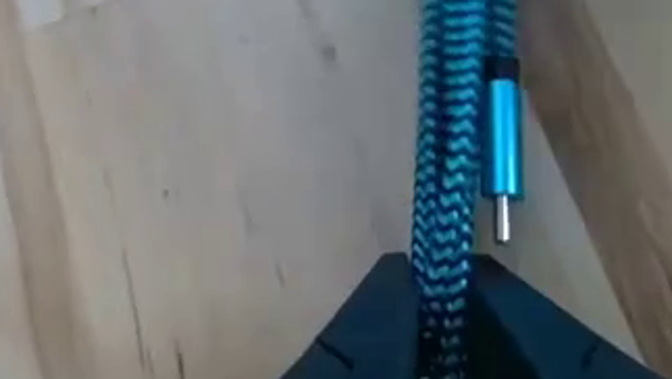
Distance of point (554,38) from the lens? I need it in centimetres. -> 11.5
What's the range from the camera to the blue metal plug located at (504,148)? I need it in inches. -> 4.1
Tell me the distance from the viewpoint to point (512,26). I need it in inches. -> 4.2
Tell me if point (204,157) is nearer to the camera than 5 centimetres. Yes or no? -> No.
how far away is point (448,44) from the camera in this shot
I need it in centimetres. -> 10.4
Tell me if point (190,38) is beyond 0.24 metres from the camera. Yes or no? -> No.
